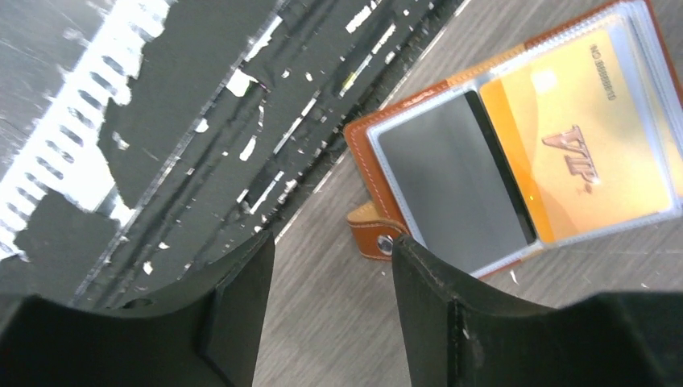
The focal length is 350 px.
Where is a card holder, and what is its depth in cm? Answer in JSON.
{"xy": [634, 149], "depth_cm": 15.3}
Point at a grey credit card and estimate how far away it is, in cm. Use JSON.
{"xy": [437, 148], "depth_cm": 17.2}
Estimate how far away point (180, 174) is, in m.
0.19
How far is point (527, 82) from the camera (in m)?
0.16
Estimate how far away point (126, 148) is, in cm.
18.3
